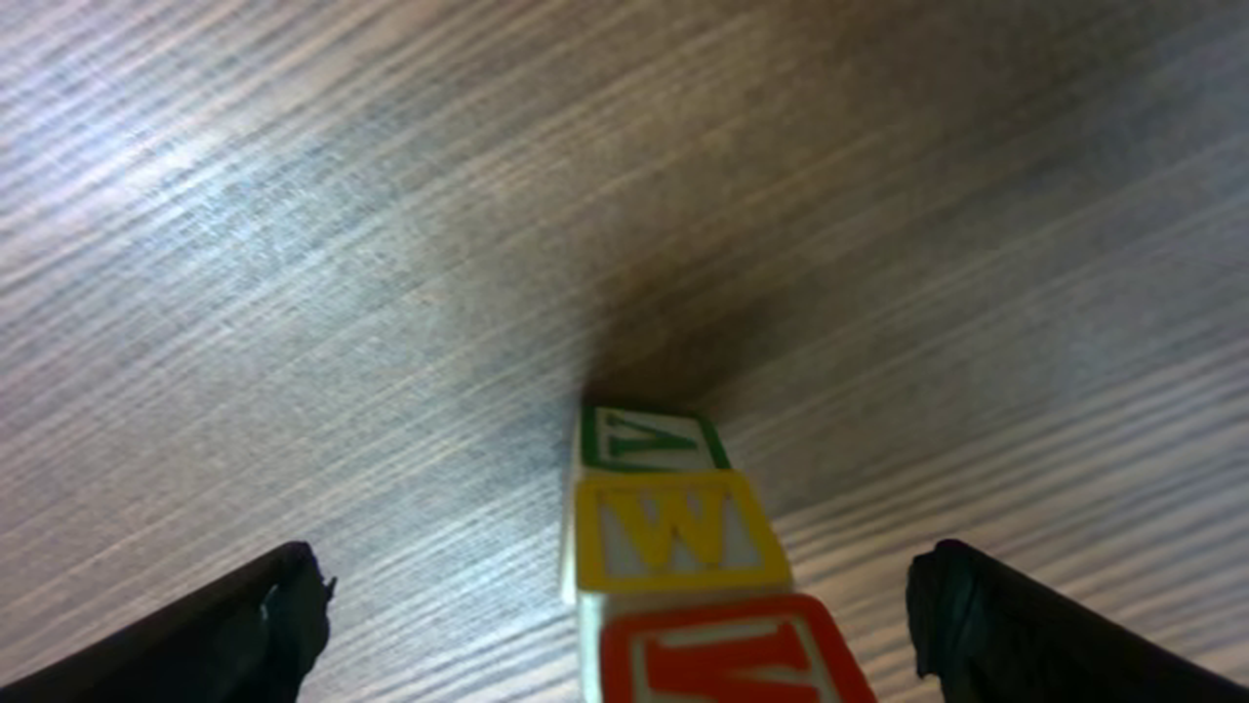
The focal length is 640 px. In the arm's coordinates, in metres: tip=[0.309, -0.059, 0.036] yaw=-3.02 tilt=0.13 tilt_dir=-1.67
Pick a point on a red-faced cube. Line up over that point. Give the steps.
Red-faced cube: pixel (752, 651)
Spot straight below the gripper: (619, 577)
Offset right in the picture ≈ 0.016 m
Offset up in the picture ≈ 0.002 m
Picture right, in the arm's axes = (cos(yaw), sin(yaw)) = (cos(-3.02), sin(-3.02)) = (-0.993, -0.121)
Picture up, in the arm's axes = (-sin(yaw), cos(yaw)) = (0.121, -0.993)
Move = offset right × picture right + offset up × picture up = 0.016 × (-0.993, -0.121) + 0.002 × (0.121, -0.993) = (-0.016, -0.004) m
Goal = tip + move = (0.309, -0.059) + (-0.016, -0.004) = (0.293, -0.063) m
Length of the move = √((-0.016)² + (-0.004)²) = 0.016 m
Lined up before the move (within 0.02 m)? 0.016 < 0.02, so yes
